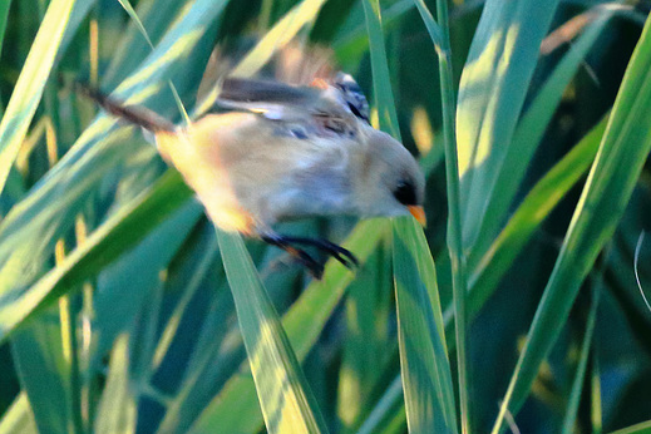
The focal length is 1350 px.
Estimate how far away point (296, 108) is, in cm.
43.3
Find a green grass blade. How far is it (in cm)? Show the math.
Location: (536, 128)
Opposite edges: (473, 251), (608, 8)
Apparent size = √((608 − 473)² + (251 − 8)²) = 278 px
Actual size ≈ 10.5 cm
Distance = focal length × actual size / apparent size = 1350 × 10.5 / 278 = 51.0 cm
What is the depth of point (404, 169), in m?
0.440
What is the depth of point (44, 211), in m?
0.416
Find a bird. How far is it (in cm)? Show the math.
Location: (285, 158)
Opposite edges: (84, 93), (423, 188)
Apparent size = √((423 − 84)² + (188 − 93)²) = 352 px
Actual size ≈ 11.4 cm
Distance = focal length × actual size / apparent size = 1350 × 11.4 / 352 = 43.7 cm
